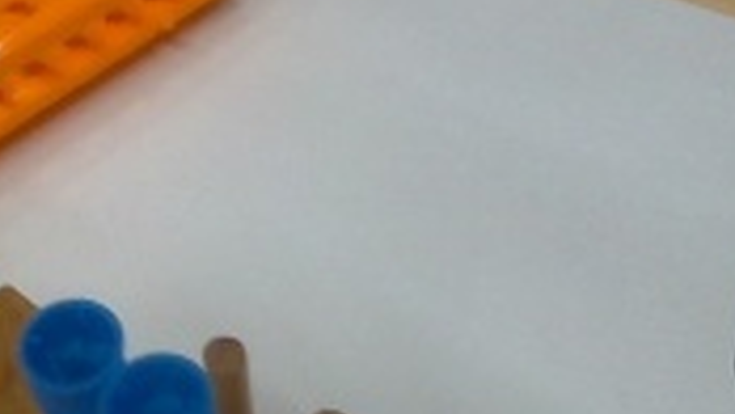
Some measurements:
farther of the surface at (610, 141) and the surface at (48, 276) = the surface at (610, 141)
camera range to the surface at (238, 221) = 32.2 centimetres
distance from camera to the surface at (373, 120) = 36.0 centimetres
distance from camera to the surface at (297, 348) = 28.7 centimetres
depth of the surface at (268, 382) = 27.8 centimetres
the surface at (411, 323) depth (from camera) = 29.4 centimetres
